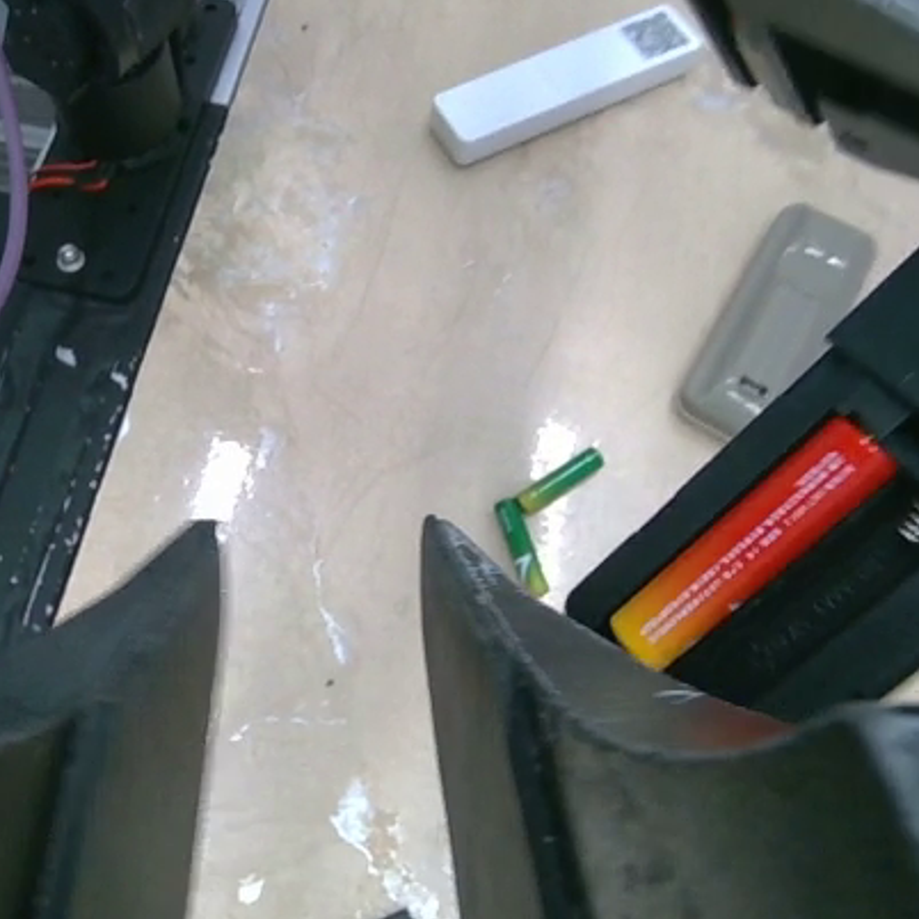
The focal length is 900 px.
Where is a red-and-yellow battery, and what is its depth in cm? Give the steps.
Position in the image: (842, 467)
Edge pixels: (725, 515), (777, 575)
Size in the image = sqrt((777 - 725)^2 + (575 - 515)^2) = 79 px
Real size ≈ 1.0 cm
Depth = focal length * real size / size in the image = 900 * 1.0 / 79 = 11.4 cm
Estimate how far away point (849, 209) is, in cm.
45.6
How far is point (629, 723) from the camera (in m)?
0.067
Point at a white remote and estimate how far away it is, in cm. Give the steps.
Position in the image: (501, 108)
Edge pixels: (552, 48), (580, 118)
Size in the image = sqrt((580 - 552)^2 + (118 - 48)^2) = 75 px
Real size ≈ 4.0 cm
Depth = focal length * real size / size in the image = 900 * 4.0 / 75 = 48.0 cm
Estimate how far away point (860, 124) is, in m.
0.142
